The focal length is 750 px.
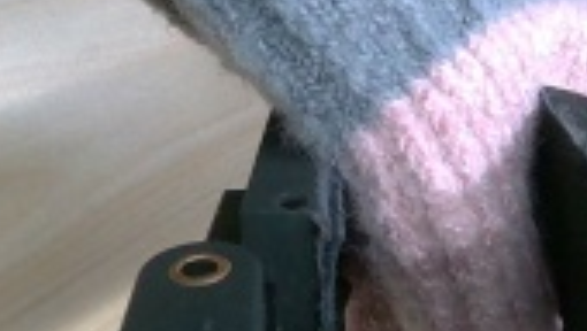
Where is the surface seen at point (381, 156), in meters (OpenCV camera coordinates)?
(0.010, -0.001, 0.084)

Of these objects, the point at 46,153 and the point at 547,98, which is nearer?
the point at 547,98

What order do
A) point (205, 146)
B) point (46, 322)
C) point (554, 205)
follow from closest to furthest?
point (554, 205) < point (46, 322) < point (205, 146)

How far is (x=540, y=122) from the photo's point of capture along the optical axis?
94 millimetres

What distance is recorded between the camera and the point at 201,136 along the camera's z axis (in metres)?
0.242

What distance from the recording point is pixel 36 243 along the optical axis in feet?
0.676

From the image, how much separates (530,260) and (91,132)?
6.32 inches

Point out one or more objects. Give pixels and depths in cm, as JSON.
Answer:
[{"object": "pink cuff", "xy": [467, 260], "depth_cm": 8.8}]

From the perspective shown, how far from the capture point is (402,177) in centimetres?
8.5

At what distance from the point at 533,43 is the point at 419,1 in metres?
0.019

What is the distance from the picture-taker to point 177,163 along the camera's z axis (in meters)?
0.234

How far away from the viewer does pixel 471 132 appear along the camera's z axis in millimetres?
88

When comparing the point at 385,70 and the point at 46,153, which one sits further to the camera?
the point at 46,153

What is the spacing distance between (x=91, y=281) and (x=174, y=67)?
0.245 feet

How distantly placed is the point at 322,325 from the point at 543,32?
4.9cm

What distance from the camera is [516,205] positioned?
9.1cm

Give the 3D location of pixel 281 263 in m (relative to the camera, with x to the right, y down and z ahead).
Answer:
(-0.001, 0.010, 0.079)

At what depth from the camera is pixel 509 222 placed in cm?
9.0
